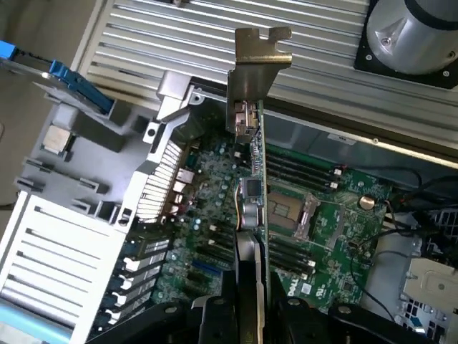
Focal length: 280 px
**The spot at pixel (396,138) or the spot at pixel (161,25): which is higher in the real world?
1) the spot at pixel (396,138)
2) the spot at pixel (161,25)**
1)

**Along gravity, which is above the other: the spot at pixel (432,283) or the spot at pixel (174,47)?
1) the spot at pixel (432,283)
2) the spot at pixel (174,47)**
1)

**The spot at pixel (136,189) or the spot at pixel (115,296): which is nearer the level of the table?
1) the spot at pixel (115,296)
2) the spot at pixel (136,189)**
1)

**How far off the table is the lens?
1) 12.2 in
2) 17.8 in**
2)

